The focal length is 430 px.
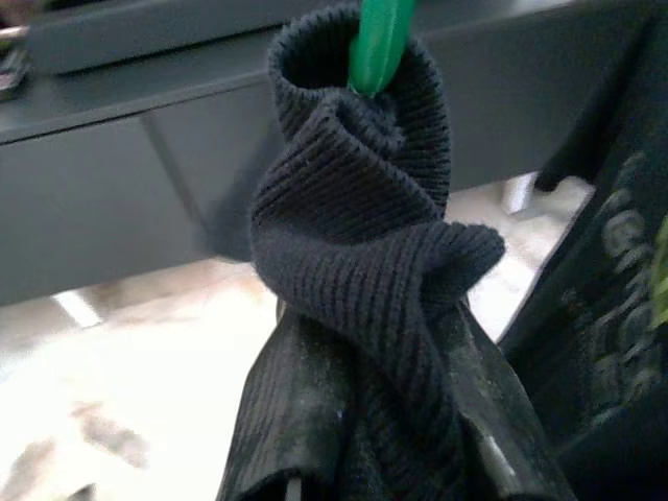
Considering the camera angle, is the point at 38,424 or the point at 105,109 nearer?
the point at 105,109

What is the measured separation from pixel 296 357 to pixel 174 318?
102.6cm

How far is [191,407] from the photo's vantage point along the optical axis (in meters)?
0.846

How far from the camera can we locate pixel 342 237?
0.243 feet

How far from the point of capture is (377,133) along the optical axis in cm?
7.3

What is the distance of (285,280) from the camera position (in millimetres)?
67

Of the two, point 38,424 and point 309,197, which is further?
point 38,424

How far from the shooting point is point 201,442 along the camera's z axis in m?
0.797

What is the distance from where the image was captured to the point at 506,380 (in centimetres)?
6.2

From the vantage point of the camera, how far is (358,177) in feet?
0.226

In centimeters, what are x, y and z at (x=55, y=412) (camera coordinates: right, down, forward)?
(-58.8, 34.1, 87.7)

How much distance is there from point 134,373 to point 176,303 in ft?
0.620

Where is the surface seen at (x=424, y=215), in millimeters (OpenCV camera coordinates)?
(15, -6, 74)

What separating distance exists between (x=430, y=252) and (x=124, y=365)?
3.370 feet

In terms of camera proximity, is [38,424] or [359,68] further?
[38,424]

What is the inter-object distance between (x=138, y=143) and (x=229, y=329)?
47.7cm

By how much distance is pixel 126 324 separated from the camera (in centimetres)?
100.9

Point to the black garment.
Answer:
(615, 313)
